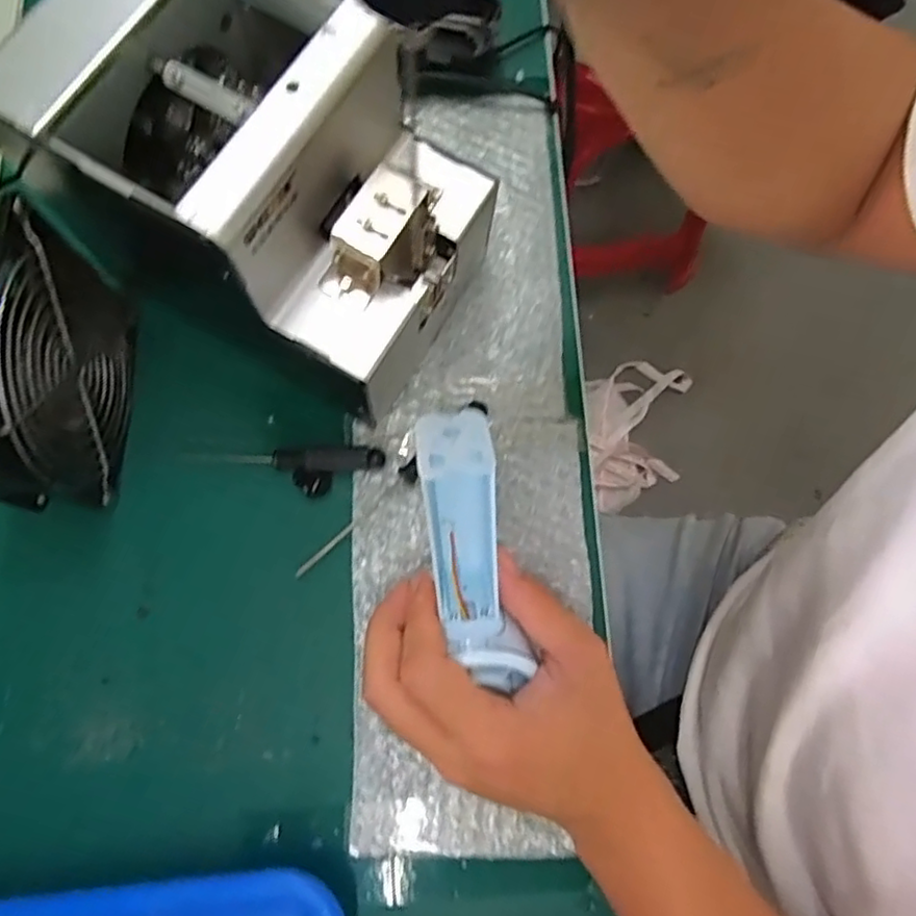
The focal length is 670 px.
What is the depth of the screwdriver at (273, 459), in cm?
36.2
